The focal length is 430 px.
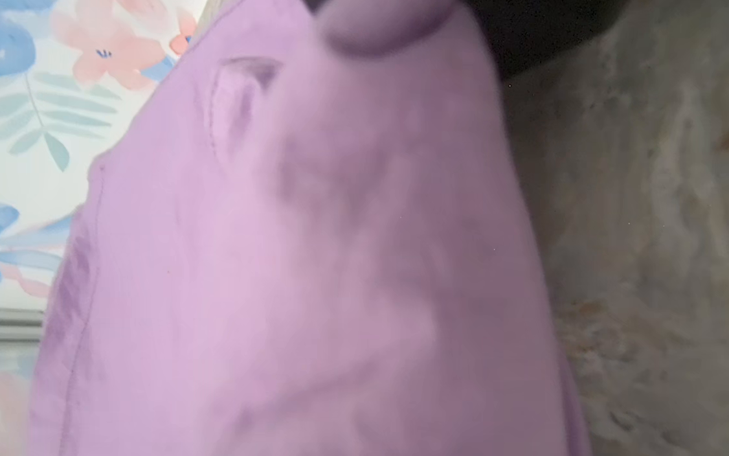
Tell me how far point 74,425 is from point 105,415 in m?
0.035

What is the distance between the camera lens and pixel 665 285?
2.86 inches

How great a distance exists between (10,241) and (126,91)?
224mm

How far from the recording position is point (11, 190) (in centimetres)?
47.6

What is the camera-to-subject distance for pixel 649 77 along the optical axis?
81 mm

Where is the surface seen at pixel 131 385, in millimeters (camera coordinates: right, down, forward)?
(-97, 64, 204)

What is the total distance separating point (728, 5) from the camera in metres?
0.072

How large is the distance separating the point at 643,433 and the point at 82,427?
0.254 metres

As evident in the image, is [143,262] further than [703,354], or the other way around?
[143,262]

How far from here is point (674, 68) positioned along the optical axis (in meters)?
0.077

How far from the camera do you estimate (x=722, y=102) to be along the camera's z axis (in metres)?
0.070

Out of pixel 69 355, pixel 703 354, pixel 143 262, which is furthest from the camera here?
pixel 69 355

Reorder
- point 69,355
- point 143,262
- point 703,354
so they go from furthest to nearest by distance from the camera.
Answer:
1. point 69,355
2. point 143,262
3. point 703,354

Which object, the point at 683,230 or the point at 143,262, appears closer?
the point at 683,230

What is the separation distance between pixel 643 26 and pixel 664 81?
0.044 ft

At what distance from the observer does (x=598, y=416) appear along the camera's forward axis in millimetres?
78

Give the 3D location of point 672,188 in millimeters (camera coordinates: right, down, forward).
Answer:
(59, -7, 74)

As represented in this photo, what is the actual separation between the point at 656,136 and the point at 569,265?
30 mm

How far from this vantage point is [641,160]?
8.0cm

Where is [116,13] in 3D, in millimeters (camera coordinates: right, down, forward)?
(-189, -156, 379)

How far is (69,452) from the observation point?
244 mm

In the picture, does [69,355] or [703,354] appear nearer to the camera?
[703,354]
